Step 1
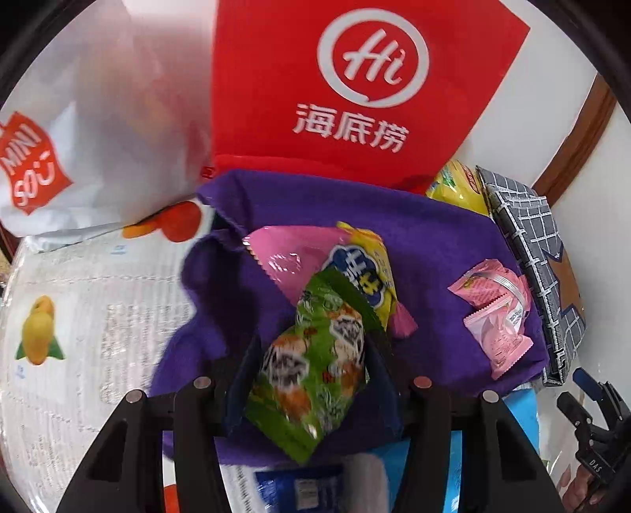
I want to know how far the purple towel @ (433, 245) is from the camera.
approx. 239 millimeters

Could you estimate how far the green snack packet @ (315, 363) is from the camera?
approx. 92 millimeters

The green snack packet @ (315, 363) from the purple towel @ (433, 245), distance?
approx. 207 millimeters

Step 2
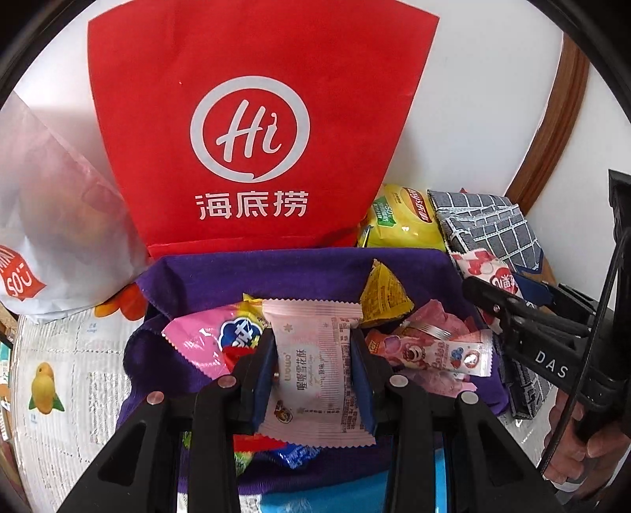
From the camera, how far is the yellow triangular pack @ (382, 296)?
approx. 210 millimeters

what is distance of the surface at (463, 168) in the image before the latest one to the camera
approx. 287 millimeters

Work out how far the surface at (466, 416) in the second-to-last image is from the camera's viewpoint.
approx. 60 millimeters

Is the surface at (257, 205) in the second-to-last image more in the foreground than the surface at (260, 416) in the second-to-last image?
nope

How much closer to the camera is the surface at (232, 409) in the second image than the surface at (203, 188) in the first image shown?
100 millimeters

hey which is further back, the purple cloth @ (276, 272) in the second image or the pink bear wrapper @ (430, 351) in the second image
the purple cloth

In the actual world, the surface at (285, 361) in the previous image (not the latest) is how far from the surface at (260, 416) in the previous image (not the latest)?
approx. 27 millimeters

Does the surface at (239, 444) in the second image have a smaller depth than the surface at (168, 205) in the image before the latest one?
yep

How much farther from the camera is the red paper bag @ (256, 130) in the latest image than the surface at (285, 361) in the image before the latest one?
47 millimeters

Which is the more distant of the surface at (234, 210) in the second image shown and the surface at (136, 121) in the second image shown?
the surface at (234, 210) in the second image shown

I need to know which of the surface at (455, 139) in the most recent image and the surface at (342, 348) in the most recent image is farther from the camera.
the surface at (455, 139) in the most recent image

